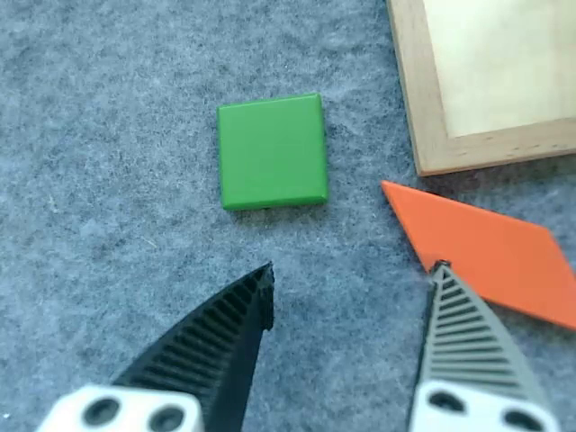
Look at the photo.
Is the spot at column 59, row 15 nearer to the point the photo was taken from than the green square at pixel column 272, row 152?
no

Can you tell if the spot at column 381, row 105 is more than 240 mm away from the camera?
no

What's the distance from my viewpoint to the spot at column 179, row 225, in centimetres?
14.1 cm, roughly.

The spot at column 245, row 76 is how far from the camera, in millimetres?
Estimated at 142 mm.

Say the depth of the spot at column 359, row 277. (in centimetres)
It's 13.1 cm away.

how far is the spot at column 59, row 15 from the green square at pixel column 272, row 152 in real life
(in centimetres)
10.3 cm or so.

